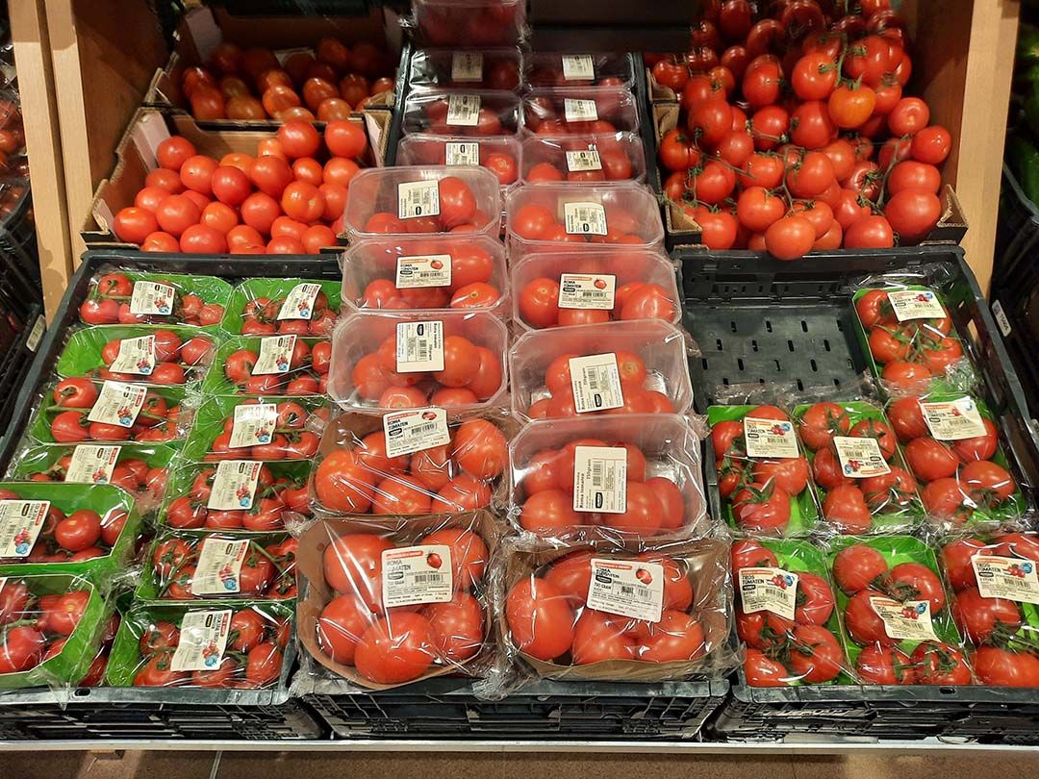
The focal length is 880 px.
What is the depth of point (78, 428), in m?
1.03
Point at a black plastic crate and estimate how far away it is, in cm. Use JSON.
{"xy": [522, 713], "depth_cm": 85.1}
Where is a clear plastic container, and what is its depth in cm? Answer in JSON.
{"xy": [645, 465], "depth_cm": 89.8}
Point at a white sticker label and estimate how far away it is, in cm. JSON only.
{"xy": [626, 588], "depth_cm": 79.2}
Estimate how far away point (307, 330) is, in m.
1.11
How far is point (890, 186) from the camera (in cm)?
122.8
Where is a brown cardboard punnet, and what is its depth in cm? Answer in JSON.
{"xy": [701, 609], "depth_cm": 81.6}
